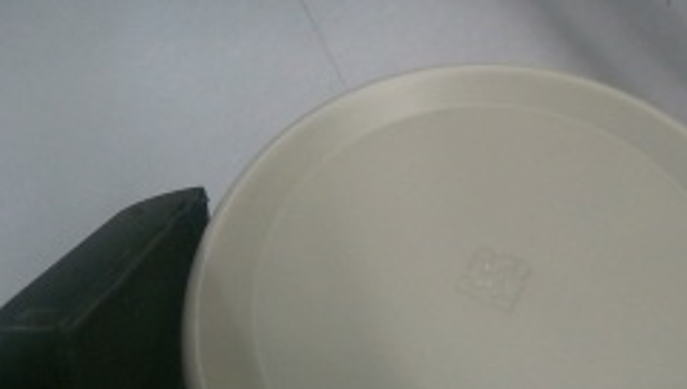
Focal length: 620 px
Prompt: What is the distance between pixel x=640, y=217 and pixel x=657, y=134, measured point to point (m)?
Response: 0.014 m.

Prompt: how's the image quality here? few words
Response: dim, soft and a bit blurry

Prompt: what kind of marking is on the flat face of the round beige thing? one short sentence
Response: It has a small, faint square mark that looks embossed.

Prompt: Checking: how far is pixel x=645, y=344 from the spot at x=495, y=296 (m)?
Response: 0.019 m.

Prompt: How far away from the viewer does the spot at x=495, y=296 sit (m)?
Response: 0.074 m.

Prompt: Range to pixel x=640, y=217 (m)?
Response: 0.077 m.

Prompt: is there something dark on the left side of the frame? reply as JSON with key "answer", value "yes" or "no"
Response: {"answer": "yes"}

